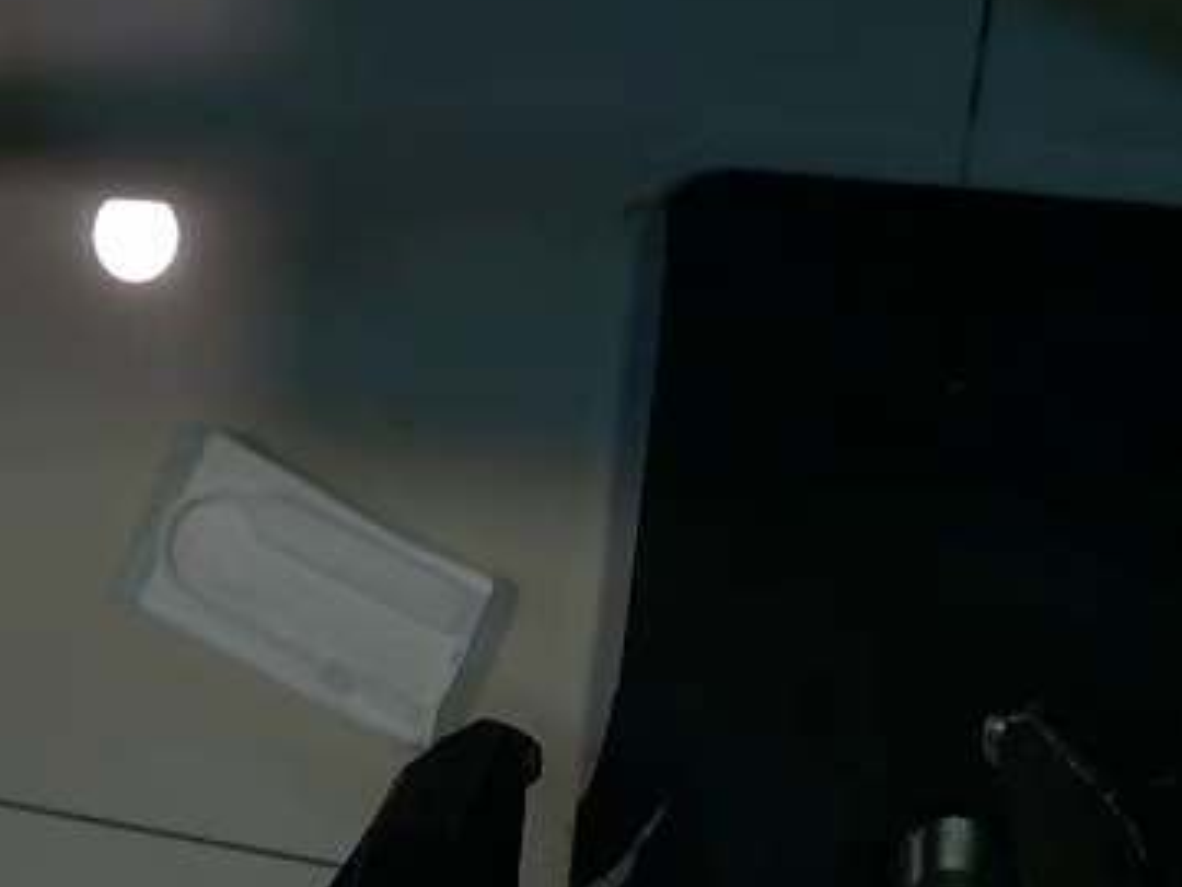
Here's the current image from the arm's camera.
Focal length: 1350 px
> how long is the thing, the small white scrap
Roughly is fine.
7 inches.
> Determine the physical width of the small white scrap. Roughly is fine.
4 inches.
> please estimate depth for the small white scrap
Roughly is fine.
28 inches.
